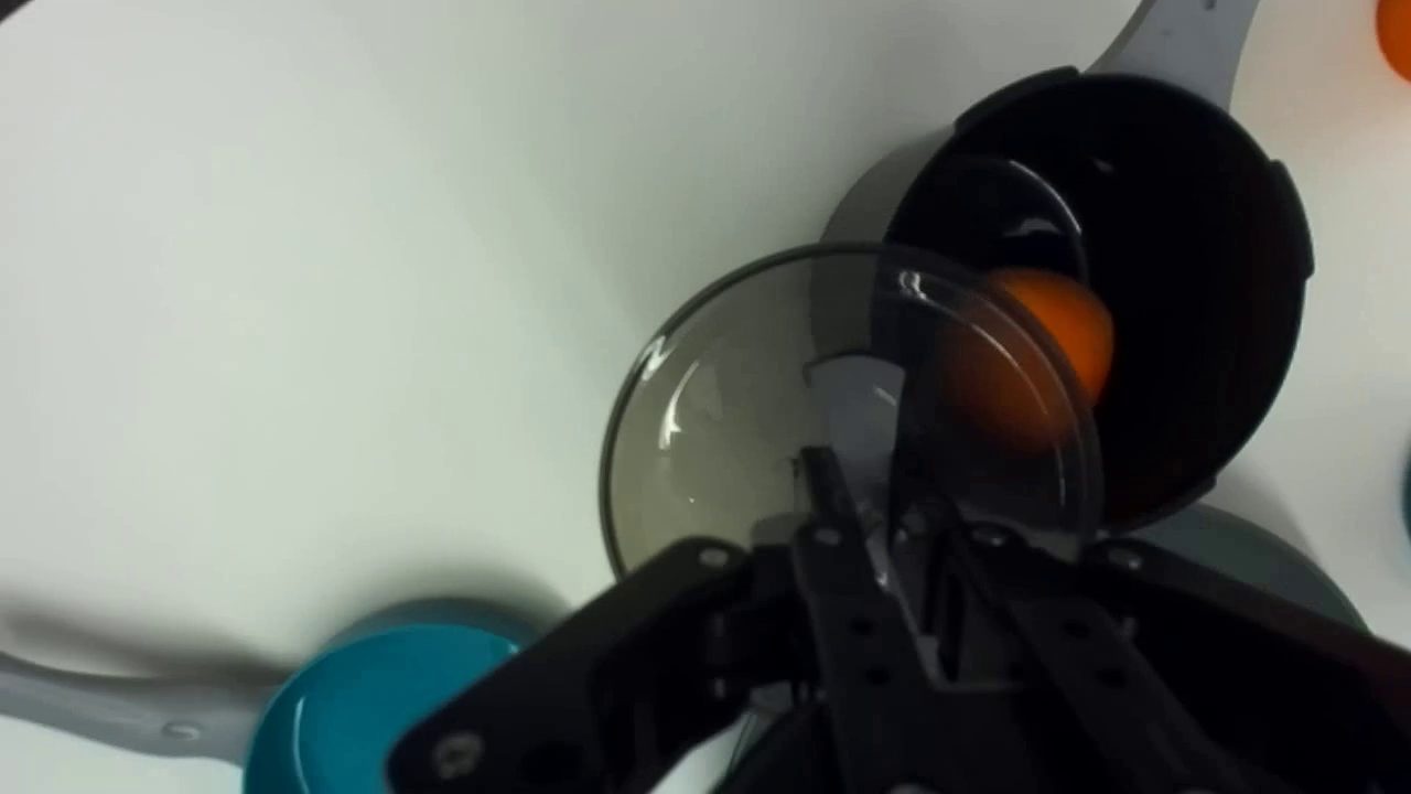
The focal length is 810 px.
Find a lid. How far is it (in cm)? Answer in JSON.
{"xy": [943, 411], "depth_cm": 17.3}
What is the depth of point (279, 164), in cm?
24.7
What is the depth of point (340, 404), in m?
0.262
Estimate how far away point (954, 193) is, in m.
0.266
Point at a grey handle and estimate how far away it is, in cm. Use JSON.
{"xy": [159, 718], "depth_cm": 25.0}
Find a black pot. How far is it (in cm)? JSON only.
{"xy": [1095, 178], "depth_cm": 24.6}
